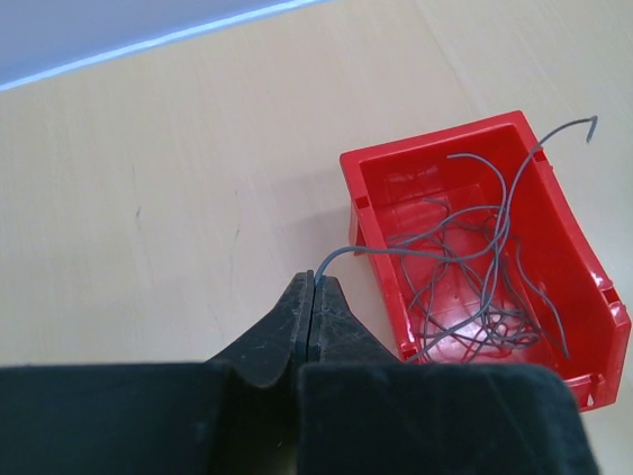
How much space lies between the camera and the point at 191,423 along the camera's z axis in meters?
0.033

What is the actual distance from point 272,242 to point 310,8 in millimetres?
233

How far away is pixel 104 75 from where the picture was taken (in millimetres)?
391

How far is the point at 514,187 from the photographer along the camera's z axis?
272 millimetres

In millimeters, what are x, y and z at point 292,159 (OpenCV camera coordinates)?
(-19, -62, 352)

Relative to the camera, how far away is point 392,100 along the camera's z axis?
1.206 ft

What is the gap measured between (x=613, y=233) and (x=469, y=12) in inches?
9.23

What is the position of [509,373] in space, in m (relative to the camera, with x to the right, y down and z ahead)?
(0.015, 0.010, 0.033)

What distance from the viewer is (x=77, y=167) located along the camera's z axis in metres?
0.360

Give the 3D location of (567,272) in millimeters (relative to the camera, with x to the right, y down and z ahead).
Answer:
(145, 20, 247)

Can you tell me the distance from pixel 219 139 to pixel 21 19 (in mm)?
176

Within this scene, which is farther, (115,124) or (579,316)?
(115,124)

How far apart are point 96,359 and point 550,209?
30.8cm

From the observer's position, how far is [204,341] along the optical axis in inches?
12.05

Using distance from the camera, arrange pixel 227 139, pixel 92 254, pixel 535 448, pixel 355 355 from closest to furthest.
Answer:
1. pixel 535 448
2. pixel 355 355
3. pixel 92 254
4. pixel 227 139

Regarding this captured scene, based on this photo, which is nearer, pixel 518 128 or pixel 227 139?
pixel 518 128

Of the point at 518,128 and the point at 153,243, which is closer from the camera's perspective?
the point at 518,128

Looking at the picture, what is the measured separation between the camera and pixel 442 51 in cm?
38.3

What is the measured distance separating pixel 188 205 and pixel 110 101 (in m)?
0.126

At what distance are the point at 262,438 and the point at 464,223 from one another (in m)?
0.296

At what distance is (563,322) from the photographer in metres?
0.264

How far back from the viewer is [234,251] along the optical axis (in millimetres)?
328

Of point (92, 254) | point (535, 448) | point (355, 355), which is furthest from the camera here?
point (92, 254)
